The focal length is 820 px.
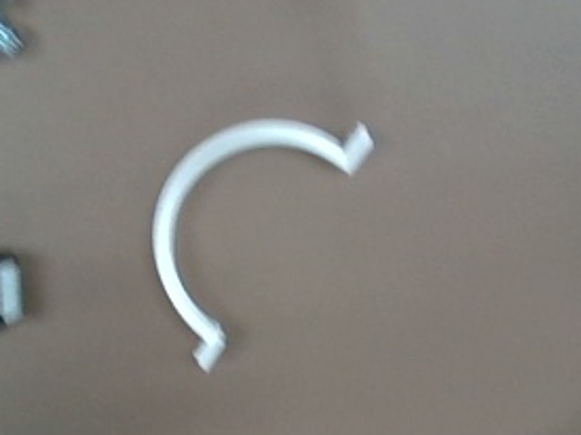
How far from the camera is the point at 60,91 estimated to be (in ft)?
1.828

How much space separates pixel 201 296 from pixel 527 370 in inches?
9.56

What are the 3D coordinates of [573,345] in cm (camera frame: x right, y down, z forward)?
(20.5, 9.3, 59.1)

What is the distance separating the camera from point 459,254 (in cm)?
58.0

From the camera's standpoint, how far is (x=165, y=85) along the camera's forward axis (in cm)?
55.8

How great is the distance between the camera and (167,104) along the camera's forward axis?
1.837 feet

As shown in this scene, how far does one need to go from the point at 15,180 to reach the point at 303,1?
231 millimetres

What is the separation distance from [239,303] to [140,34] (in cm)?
19.6

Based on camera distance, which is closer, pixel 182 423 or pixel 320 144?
pixel 320 144

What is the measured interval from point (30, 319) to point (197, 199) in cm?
15.0

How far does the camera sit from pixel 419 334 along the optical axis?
58.9 cm

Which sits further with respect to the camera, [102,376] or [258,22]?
[102,376]

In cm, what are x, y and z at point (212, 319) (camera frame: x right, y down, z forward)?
(-5.6, 7.4, 58.5)

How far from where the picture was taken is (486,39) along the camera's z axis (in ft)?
1.825

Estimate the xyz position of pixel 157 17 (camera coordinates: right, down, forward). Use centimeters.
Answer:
(-8.8, -13.2, 55.1)

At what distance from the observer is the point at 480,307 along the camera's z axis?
1.923 feet

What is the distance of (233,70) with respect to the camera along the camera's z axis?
21.93 inches

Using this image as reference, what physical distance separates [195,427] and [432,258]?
21.3 cm

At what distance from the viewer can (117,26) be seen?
0.551m

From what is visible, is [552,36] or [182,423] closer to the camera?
[552,36]
